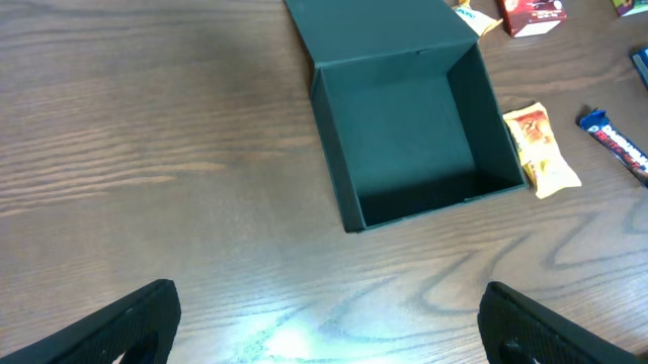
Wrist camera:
(1) Give me the range from the camera to pixel <362, 307>.
Solution: Roughly 396mm from the viewpoint.
(2) What's the range from the camera to pixel <455, 161>?
Solution: Around 442mm.
(3) Compute the norm of the vector from pixel <468, 345> to pixel <553, 172>.
Solution: Just about 250mm.
